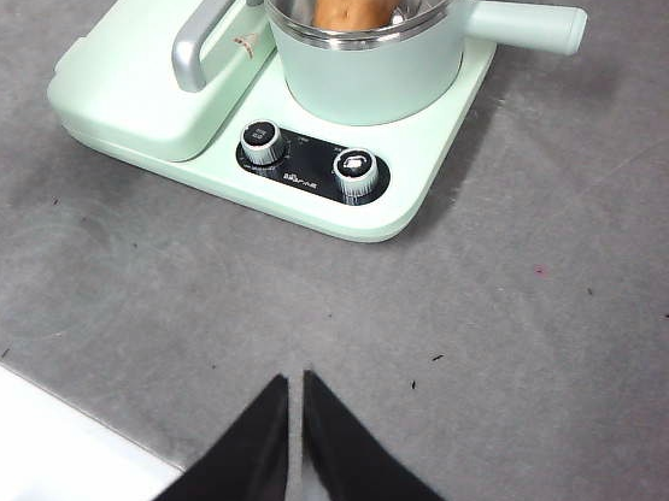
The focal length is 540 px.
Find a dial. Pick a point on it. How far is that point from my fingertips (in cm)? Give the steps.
Where the fingertips would meet: at (297, 392), depth ≈ 12.3 cm
Dial: at (263, 143), depth ≈ 43.4 cm
Forward = object depth - fingertip depth = 43.4 - 12.3 = 31.1 cm
Right of the fingertips ≈ -2.5 cm
Down from the fingertips ≈ -12.4 cm
Straight-line distance = sqrt(forward^2 + right^2 + down^2) = sqrt(31.1^2 + (-2.5)^2 + (-12.4)^2) = 33.6 cm
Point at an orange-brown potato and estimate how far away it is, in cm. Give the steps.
Position in the image: (353, 1)
Edges: (317, 3), (398, 3)
Size in the image = 398 - 317 = 81 px
Real size ≈ 6.2 cm
Depth = focal length * real size / size in the image = 540 * 6.2 / 81 = 41.3 cm
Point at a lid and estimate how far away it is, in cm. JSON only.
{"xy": [116, 92], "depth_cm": 47.3}
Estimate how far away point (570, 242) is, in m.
0.427
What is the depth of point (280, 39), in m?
0.419
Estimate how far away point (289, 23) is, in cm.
38.9
